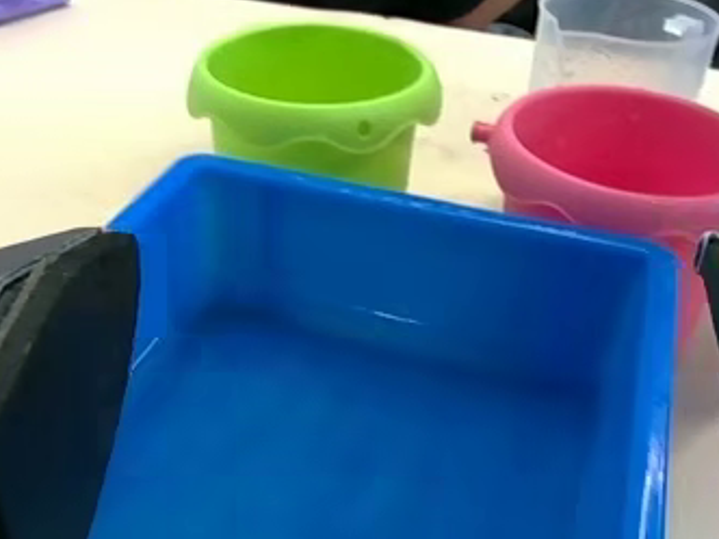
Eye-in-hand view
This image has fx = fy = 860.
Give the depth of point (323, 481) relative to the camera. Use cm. 28.2 centimetres
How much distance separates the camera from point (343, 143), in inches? 13.8 inches
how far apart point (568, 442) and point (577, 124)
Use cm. 15.4 centimetres
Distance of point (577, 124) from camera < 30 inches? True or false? true
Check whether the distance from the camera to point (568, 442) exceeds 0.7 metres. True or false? false
